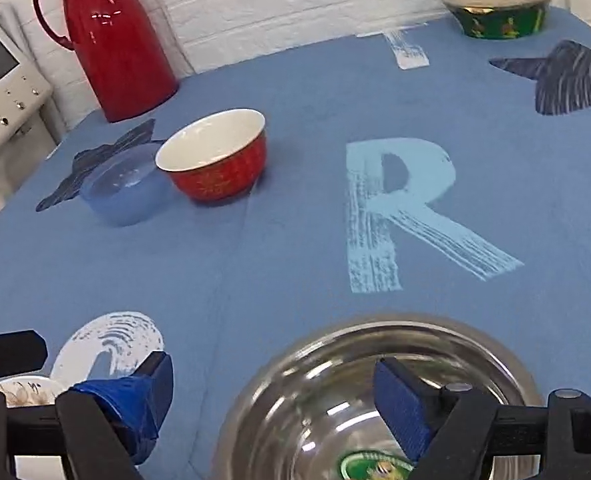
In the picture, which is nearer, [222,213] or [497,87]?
[222,213]

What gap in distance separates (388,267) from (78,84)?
77.9cm

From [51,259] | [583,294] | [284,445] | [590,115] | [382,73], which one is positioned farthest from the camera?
[382,73]

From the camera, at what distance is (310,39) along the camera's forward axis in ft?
2.56

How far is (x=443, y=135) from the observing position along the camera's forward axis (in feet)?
1.46

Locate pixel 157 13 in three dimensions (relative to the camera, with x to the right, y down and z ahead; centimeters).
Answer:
(-23.3, -39.0, 77.0)

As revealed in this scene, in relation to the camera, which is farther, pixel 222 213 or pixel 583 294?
pixel 222 213

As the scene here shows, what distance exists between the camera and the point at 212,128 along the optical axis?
1.609 feet

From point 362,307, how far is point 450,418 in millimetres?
236

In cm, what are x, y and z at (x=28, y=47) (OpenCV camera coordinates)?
(-51.2, -37.4, 81.0)

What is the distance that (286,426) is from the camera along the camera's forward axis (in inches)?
9.37

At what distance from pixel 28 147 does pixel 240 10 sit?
0.48 meters

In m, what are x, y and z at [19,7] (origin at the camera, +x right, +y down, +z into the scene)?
(-0.516, -0.442, 0.761)

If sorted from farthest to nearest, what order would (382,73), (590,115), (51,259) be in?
1. (382,73)
2. (51,259)
3. (590,115)

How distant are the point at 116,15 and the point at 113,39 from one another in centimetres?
3.9

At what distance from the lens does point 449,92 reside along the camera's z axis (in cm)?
51.2

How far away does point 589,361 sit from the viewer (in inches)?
9.19

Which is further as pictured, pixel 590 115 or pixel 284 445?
pixel 590 115

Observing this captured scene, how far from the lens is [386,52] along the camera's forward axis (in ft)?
2.17

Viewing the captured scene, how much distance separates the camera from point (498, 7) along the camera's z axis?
56.3 cm

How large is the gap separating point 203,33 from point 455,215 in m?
0.61

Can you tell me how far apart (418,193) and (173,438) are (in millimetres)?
257

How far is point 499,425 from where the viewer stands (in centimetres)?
8.0
